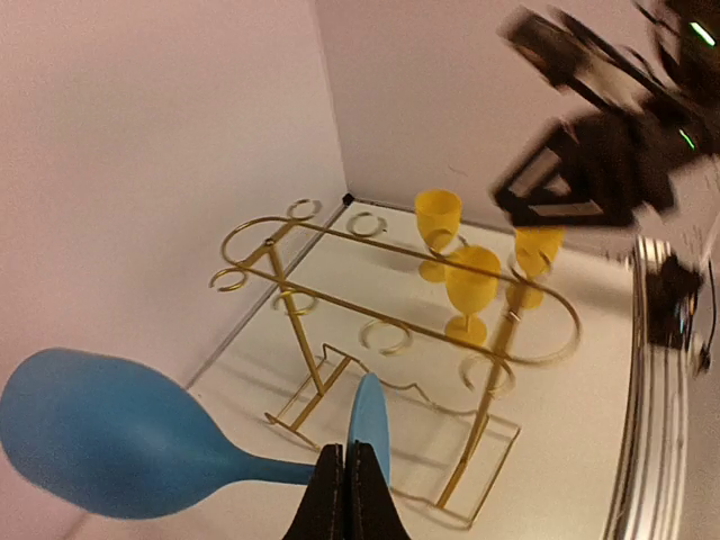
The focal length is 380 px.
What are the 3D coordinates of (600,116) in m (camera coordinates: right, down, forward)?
(0.141, -0.082, 0.172)

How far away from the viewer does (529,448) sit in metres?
0.464

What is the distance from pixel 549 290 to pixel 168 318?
676 millimetres

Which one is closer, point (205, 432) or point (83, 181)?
point (205, 432)

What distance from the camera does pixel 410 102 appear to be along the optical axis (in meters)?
0.771

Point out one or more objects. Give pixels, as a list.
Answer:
- glass (102, 451)

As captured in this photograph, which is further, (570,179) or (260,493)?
(260,493)

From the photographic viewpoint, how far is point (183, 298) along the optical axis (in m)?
0.613

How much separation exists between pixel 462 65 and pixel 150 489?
78.2 centimetres

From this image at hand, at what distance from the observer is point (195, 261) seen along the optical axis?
624 millimetres

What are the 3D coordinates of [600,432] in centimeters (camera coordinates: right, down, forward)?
(37.3, 25.1, 44.6)

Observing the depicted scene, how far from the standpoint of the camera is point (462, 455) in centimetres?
48.1

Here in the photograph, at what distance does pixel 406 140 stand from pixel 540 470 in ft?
2.346

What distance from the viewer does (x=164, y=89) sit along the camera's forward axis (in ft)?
1.628

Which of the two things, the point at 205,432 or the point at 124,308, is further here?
the point at 124,308

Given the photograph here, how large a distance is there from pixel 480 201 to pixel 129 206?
0.731m

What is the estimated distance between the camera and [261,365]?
671 mm

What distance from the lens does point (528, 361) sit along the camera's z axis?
0.556 meters
